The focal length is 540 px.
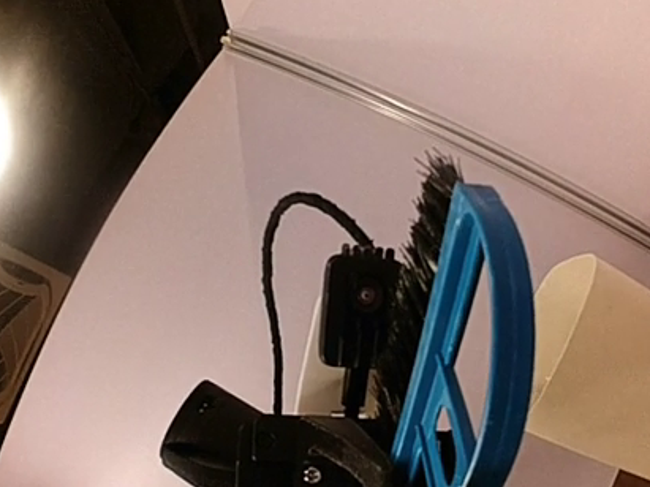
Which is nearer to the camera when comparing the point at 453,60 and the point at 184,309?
the point at 453,60

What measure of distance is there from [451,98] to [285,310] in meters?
0.435

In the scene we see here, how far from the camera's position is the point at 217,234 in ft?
2.897

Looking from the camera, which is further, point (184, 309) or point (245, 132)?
point (245, 132)

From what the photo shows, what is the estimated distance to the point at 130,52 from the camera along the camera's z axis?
2.777 meters

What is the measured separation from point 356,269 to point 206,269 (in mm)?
671

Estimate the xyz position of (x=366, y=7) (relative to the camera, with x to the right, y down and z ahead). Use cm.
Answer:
(5.3, -35.1, 74.5)

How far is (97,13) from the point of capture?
2.415 m

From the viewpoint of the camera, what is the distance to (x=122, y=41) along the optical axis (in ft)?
8.792

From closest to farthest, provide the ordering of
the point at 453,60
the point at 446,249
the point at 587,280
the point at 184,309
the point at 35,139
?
the point at 446,249, the point at 587,280, the point at 453,60, the point at 184,309, the point at 35,139

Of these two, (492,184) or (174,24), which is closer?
(492,184)

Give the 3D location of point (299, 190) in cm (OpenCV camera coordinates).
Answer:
(-4.3, -8.8, 89.9)

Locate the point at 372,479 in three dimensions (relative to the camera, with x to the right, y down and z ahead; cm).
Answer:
(1.3, 6.8, 14.4)

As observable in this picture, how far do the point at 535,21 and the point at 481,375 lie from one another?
0.522m

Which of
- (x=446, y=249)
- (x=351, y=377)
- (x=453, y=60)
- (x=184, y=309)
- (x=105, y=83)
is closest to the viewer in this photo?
(x=446, y=249)

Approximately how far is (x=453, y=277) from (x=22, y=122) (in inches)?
103.76

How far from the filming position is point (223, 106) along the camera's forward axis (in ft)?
3.124

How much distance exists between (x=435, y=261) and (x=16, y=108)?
257.2 centimetres

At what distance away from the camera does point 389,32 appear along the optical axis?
77.3 centimetres

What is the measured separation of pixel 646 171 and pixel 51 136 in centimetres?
258.8

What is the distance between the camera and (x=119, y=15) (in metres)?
2.549

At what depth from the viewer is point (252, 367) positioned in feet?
2.683

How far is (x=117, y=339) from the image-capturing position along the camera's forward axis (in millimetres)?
841
